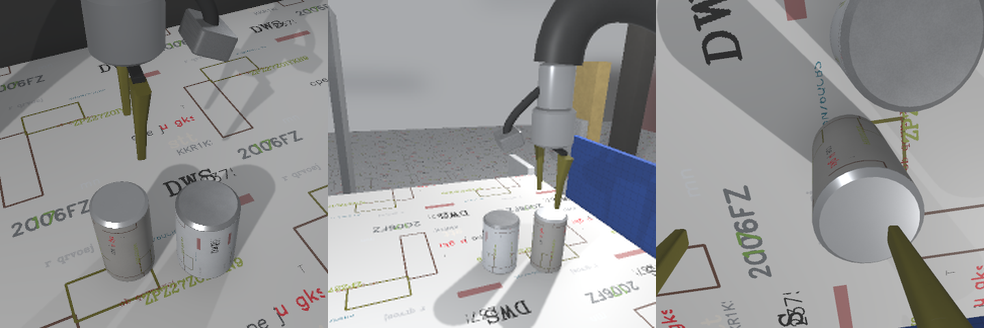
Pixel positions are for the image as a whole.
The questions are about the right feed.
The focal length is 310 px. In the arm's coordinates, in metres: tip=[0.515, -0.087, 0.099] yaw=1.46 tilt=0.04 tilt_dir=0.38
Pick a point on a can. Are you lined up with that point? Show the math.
Can: at (860, 191)
Where the gripper would land: (802, 115)
Gap right in the image: about 0.034 m
Gap up in the image: about -0.011 m
Image right, in the arm's axes = (cos(yaw), sin(yaw)) = (cos(1.46), sin(1.46)) = (0.111, 0.994)
Image up, in the arm's axes = (-sin(yaw), cos(yaw)) = (-0.994, 0.111)
Move = gap right * image right + gap up * image up = 0.034 * (0.111, 0.994) + (-0.011) * (-0.994, 0.111) = (0.015, 0.033) m
Target = tip + move = (0.515, -0.087) + (0.015, 0.033) = (0.530, -0.054) m
Length of the move = sqrt(0.015^2 + 0.033^2) = 0.036 m
Lined up (within 0.02 m)? 0.036 >= 0.02, so no
